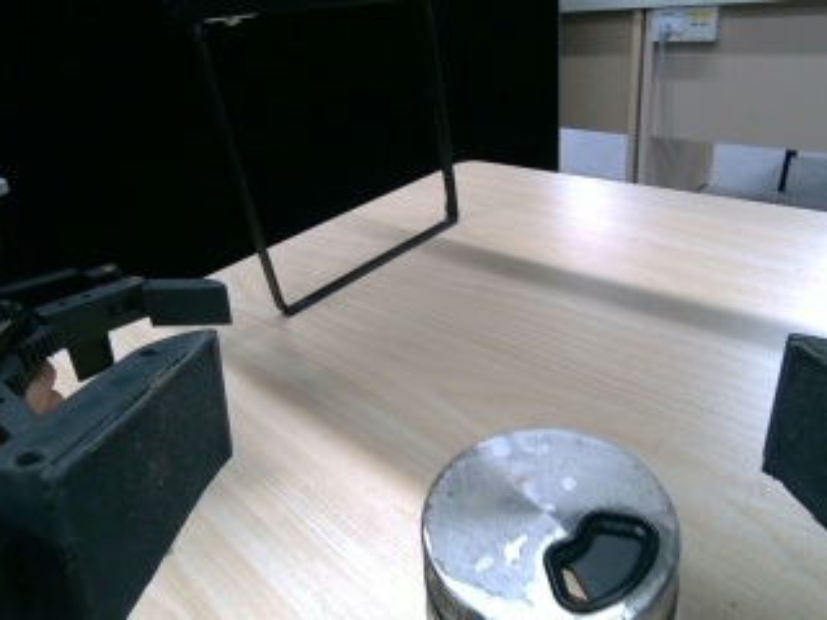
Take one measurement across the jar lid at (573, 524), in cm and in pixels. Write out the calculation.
Real span ≈ 5.3 cm
Edges: (422, 524), (678, 524)
Span in the image = 678 - 422 = 256 px
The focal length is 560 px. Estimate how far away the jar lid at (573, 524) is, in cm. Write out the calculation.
Distance = focal length * real span / span in the image = 560 * 5.3 / 256 = 11.6 cm
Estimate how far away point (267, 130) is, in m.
1.03
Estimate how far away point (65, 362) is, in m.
0.40
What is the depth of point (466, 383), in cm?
33.2
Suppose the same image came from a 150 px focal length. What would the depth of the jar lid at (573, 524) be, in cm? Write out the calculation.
Distance = focal length * real span / span in the image = 150 * 5.3 / 256 = 3.1 cm
